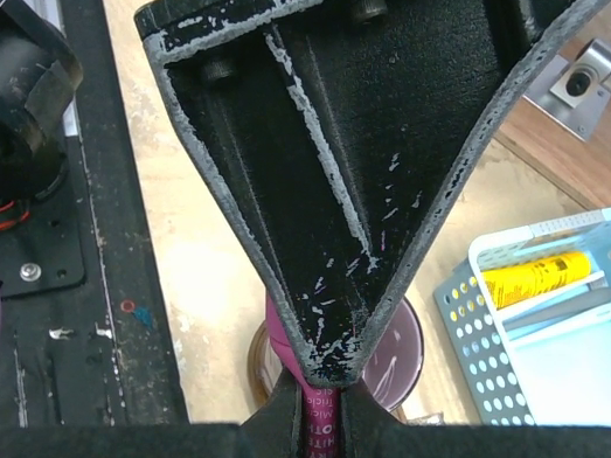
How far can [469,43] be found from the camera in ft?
0.280

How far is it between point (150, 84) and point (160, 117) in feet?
0.120

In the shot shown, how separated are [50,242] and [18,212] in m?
0.033

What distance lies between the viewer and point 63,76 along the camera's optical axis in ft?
1.027

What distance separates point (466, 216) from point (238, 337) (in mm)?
247

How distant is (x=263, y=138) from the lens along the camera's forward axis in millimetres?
99

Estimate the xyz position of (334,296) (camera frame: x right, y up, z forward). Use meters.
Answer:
(0.006, -0.014, 0.108)

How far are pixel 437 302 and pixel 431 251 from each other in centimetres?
5.1

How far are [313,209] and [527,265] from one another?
1.283ft

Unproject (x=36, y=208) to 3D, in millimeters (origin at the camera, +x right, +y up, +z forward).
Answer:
(-201, 15, 389)

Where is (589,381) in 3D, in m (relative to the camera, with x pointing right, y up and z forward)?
(0.254, -0.137, 0.435)

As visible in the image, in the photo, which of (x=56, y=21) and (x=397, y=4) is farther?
(x=56, y=21)

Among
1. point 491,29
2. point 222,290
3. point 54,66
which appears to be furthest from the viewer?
point 222,290

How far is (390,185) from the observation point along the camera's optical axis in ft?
0.318

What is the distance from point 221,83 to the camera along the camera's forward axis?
9.5 centimetres

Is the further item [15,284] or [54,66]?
[15,284]

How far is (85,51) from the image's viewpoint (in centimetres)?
47.2

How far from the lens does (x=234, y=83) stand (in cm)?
9.6

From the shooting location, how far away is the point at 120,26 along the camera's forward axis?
0.491m

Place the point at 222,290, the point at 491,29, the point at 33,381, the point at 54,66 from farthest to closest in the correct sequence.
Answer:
the point at 222,290 > the point at 33,381 > the point at 54,66 > the point at 491,29

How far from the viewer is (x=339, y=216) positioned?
101 mm

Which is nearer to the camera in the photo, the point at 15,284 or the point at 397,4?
the point at 397,4

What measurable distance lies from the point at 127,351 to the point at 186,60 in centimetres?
32.5
